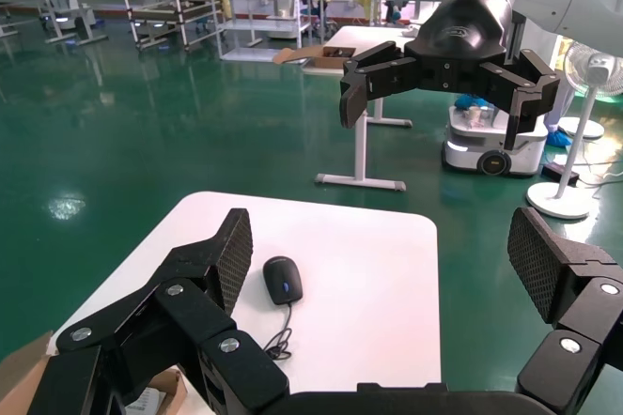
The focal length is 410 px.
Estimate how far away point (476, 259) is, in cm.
150.2
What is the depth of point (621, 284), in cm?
10.6
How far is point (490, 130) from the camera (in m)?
1.780
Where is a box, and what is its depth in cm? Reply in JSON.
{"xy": [3, 389], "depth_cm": 48.4}
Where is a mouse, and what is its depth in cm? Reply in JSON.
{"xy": [280, 269], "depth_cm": 63.2}
